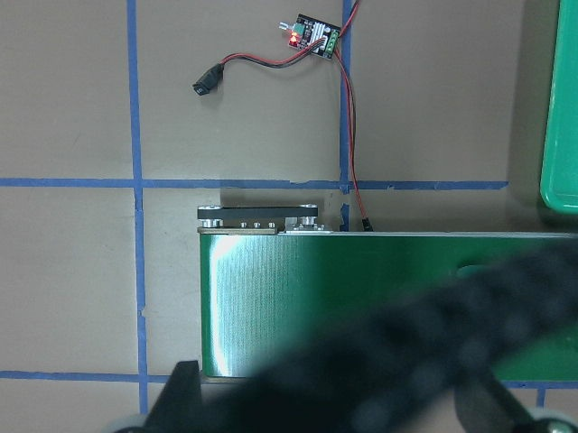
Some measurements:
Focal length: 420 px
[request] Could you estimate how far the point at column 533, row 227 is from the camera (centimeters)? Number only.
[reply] 48.2
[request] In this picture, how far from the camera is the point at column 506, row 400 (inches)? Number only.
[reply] 4.8
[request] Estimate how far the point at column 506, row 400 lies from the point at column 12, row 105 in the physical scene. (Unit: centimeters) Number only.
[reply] 54.8
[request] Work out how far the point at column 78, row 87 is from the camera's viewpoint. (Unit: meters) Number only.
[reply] 0.467
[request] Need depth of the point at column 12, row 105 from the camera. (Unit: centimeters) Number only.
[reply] 47.2
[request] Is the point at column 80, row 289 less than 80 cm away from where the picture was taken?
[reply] Yep.
